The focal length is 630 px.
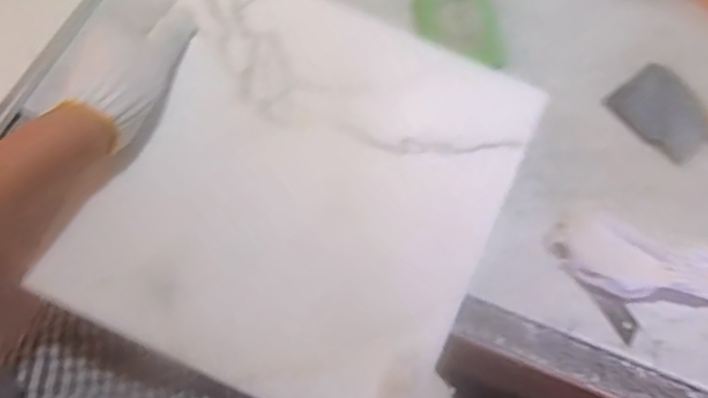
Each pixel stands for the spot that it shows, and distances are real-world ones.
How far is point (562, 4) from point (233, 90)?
30.2 cm

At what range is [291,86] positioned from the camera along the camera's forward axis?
1.603 feet

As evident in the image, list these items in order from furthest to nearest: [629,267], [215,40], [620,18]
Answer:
[620,18] > [215,40] > [629,267]

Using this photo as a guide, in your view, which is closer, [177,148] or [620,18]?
[177,148]

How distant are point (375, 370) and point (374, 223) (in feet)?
0.36

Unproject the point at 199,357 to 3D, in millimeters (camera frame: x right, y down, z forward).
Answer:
(-113, 116, 454)

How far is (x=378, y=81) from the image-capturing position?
1.615 ft

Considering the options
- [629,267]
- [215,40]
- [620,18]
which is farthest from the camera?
[620,18]

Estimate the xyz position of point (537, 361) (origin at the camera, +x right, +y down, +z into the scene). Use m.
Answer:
(0.137, 0.121, 0.466)

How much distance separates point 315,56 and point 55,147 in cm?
20.2

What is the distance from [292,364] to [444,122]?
21.6cm

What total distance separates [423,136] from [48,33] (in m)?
0.34

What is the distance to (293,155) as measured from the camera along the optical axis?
1.589 ft

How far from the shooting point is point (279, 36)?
0.50 meters

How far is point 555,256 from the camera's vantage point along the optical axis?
1.570ft

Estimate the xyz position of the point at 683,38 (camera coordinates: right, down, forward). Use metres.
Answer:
(0.281, -0.137, 0.540)

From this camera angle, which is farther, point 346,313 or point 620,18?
point 620,18

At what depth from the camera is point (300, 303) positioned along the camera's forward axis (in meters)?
0.47

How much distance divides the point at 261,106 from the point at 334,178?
0.265 feet

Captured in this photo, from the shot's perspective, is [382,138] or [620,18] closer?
[382,138]

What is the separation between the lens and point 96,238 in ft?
1.51

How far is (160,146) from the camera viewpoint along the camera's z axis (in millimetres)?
482

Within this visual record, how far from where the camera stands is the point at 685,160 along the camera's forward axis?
502mm
